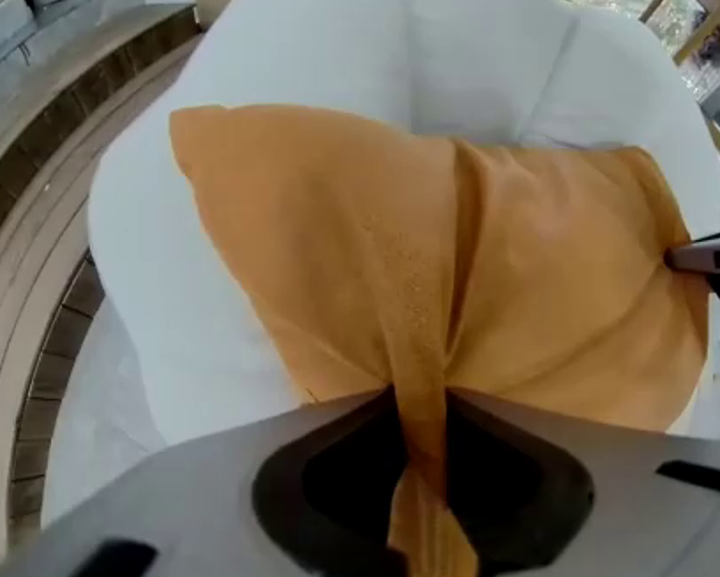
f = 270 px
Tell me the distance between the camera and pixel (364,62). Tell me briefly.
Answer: 188 millimeters.
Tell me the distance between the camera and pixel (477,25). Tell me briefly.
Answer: 189 millimeters.
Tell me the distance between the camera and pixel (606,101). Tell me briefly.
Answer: 219 millimeters.
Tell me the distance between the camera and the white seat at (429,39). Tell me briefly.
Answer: 202 millimeters.
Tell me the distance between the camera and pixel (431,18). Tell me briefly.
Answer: 187 millimeters.
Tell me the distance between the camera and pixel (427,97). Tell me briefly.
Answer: 249 millimeters.
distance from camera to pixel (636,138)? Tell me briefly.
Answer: Roughly 229 millimeters.
